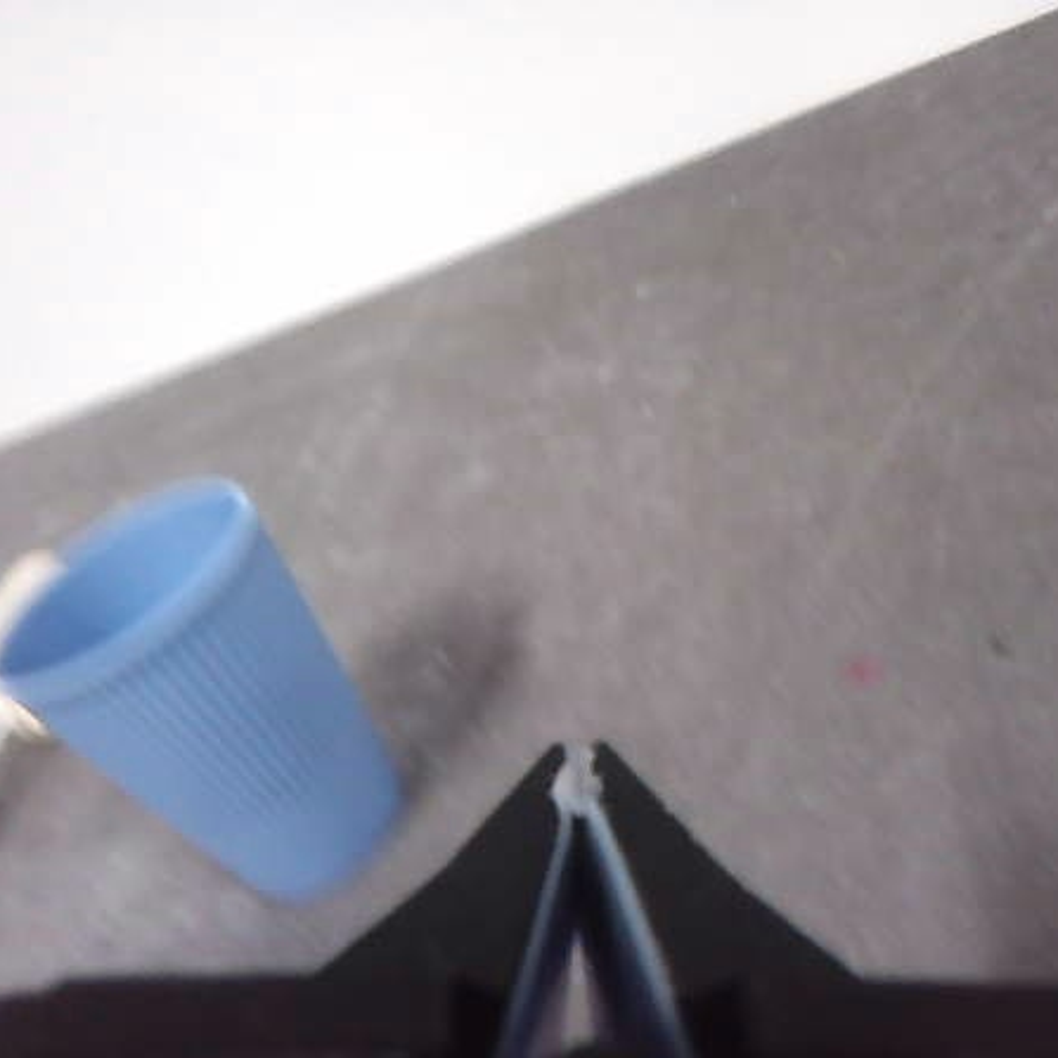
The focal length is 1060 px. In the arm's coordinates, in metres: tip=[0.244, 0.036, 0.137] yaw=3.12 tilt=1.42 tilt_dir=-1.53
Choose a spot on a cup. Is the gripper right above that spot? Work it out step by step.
Cup: pixel (209, 687)
Spot straight below the gripper: below the picture
Offset right in the picture ~ -0.118 m
Offset up in the picture ~ 0.118 m
Picture right, in the arm's axes = (cos(yaw), sin(yaw)) = (cos(3.12), sin(3.12)) = (-1.000, 0.022)
Picture up, in the arm's axes = (-sin(yaw), cos(yaw)) = (-0.022, -1.000)
Move = offset right * picture right + offset up * picture up = -0.118 * (-1.000, 0.022) + 0.118 * (-0.022, -1.000) = (0.115, -0.121) m
Goal = tip + move = (0.244, 0.036) + (0.115, -0.121) = (0.359, -0.085) m
Distance to move = sqrt(0.115**2 + (-0.121)**2) = 0.167 m
Lined up (within 0.02 m)? 0.167 >= 0.02, so no
